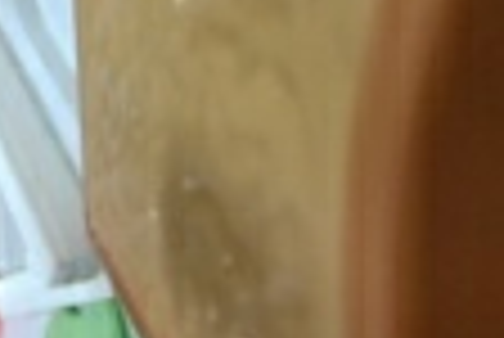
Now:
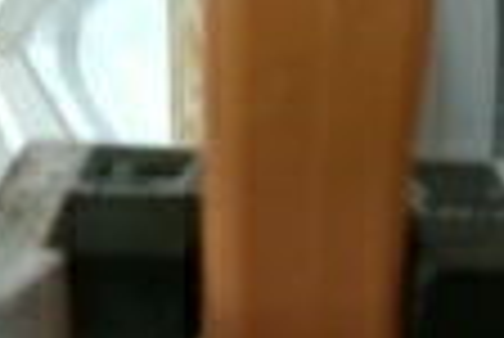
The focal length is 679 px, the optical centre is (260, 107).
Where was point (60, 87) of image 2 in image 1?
[16, 22]
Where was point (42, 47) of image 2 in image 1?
out of view
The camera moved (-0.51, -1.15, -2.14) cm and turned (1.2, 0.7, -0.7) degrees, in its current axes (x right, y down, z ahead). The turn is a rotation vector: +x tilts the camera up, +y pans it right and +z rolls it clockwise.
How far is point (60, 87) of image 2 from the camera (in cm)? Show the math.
Same point in image 1: (16, 22)
Lens distortion: small
With the camera's turn undone = (16, 22) rotated by (-1.2, -0.7, 0.7) degrees = (8, 33)
Shift in y = 33 − 87 = -54 px
Pixels from centre = 33 − 107 = -74 px
Depth = (focal length × move down − pixels from centre × move ahead) / shift = (679 × (-1.15) − (-74) × (-2.14)) / (-54) = (-780.85 − 158.36) / (-54) = -939.21 / (-54) = 17.4 cm
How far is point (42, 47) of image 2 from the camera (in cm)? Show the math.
Same point in image 1: out of view, so can't triangulate
Depth ≈ 17.2 cm
